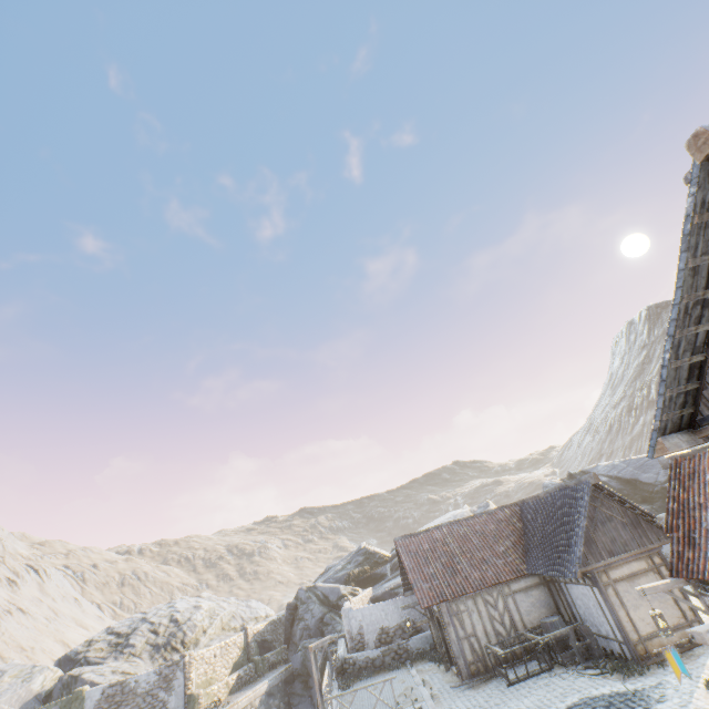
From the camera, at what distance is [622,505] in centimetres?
1477

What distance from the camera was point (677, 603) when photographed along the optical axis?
13.1 meters

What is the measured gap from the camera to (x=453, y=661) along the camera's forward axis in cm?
1603

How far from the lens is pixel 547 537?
53.5 ft

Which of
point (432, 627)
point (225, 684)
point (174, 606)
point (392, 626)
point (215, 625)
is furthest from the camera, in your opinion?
point (174, 606)

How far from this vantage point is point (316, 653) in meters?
15.2

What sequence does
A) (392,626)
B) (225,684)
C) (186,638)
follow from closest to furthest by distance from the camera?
1. (392,626)
2. (225,684)
3. (186,638)

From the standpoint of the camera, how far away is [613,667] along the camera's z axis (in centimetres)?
1260

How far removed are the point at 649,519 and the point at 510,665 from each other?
8.05m

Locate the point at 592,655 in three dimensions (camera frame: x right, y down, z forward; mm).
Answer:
(9253, 11712, 13805)

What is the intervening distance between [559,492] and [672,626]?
545 centimetres

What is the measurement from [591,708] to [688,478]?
25.1 feet

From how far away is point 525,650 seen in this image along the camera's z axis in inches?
615

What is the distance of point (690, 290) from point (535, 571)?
16017 mm

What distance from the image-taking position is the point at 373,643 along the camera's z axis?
20984mm

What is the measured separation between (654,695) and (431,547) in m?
9.94

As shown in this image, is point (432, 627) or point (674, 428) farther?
point (432, 627)

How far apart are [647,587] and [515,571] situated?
8.04 meters

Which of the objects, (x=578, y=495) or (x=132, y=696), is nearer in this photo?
(x=578, y=495)

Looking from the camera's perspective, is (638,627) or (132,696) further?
(132,696)

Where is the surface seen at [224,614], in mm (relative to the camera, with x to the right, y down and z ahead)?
(-12806, 25557, 34875)

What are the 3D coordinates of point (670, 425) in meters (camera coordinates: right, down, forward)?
(5.05, 1.14, 5.66)

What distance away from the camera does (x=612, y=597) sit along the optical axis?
43.3ft
